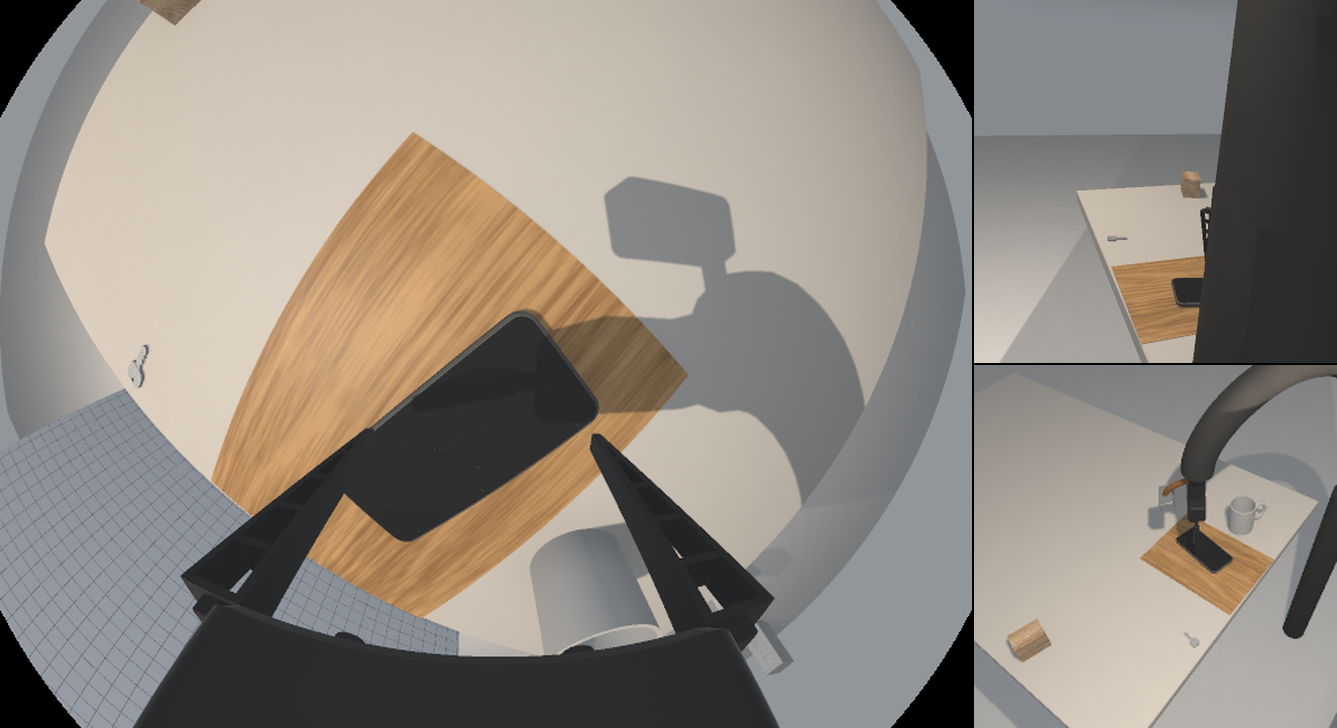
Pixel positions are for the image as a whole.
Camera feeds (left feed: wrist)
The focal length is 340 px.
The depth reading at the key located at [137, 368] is 16.6 cm.
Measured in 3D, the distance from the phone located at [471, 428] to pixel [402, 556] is 11.8 cm.
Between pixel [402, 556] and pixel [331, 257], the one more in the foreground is pixel [331, 257].
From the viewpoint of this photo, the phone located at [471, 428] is 17.5 cm away.
